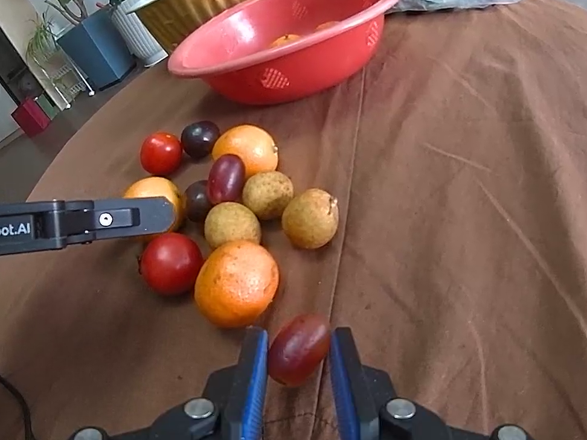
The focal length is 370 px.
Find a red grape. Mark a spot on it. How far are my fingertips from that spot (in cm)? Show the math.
Where the fingertips would meet: pixel (300, 347), depth: about 12.9 cm
Red grape: pixel (299, 349), depth: about 12.4 cm
Forward = object depth - fingertip depth = 12.4 - 12.9 = -0.5 cm
Right of the fingertips: about 0.0 cm
Down from the fingertips: about -0.1 cm
Distance = sqrt(forward^2 + right^2 + down^2) = sqrt((-0.5)^2 + 0.0^2 + (-0.1)^2) = 0.5 cm
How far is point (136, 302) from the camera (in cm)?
19.3
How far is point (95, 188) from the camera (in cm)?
29.7
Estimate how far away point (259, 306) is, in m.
0.145
